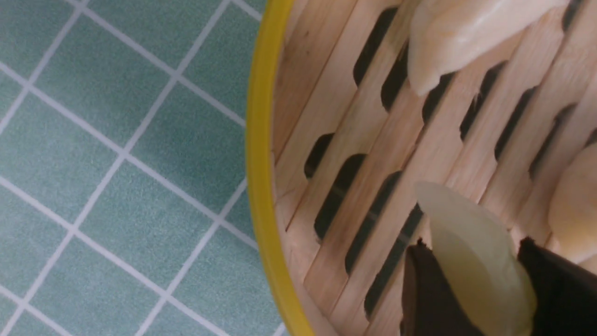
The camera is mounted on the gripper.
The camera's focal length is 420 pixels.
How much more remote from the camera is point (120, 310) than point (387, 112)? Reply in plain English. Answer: My estimate is 29mm.
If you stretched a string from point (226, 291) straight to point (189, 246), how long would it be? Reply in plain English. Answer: Estimated: 25mm.
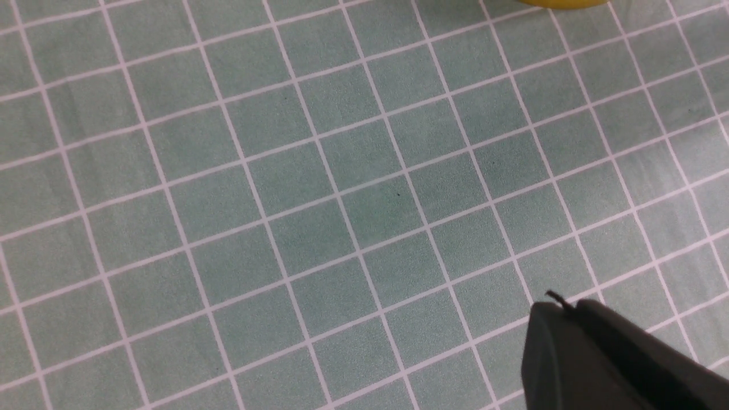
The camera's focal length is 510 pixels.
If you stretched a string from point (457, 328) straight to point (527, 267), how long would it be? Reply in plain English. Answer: Estimated: 65mm.
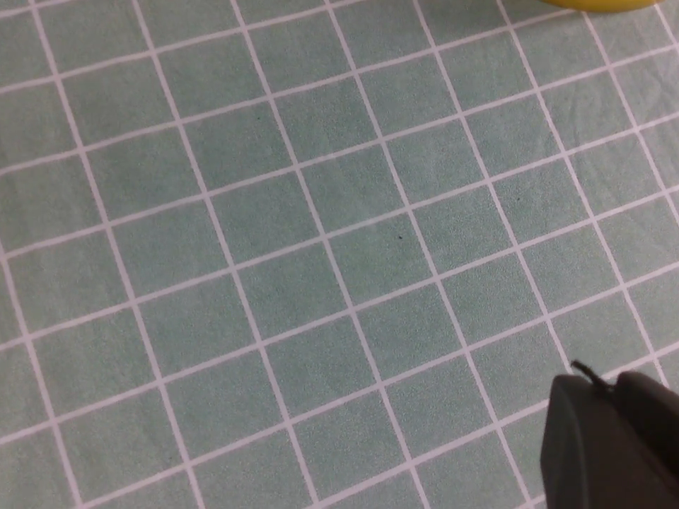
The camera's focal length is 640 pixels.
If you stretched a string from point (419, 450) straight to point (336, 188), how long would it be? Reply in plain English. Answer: Estimated: 141mm.
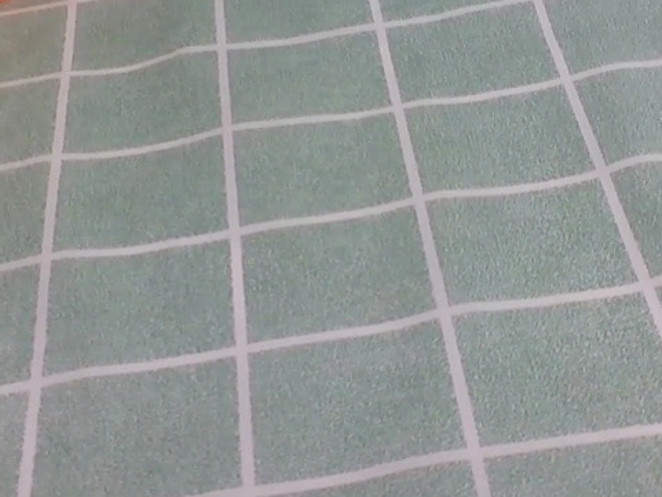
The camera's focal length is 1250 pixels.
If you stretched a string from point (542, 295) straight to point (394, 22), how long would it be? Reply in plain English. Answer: Estimated: 122mm.
